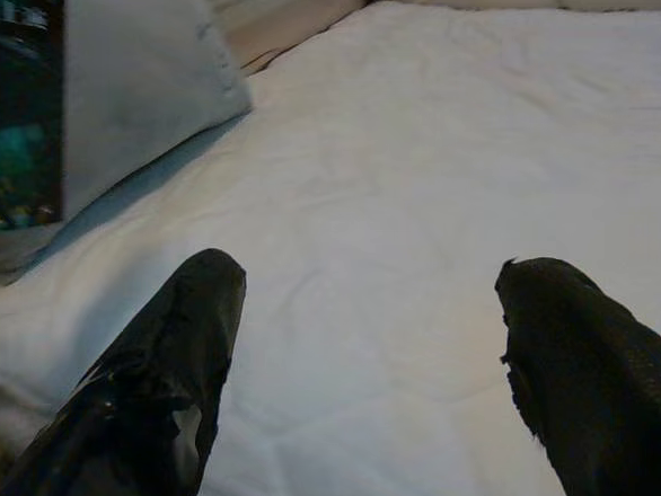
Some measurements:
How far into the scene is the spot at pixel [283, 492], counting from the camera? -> Around 297 mm.
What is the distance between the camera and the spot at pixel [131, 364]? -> Around 63 mm.
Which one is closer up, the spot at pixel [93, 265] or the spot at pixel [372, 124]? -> The spot at pixel [93, 265].
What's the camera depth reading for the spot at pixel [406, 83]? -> Around 719 mm.
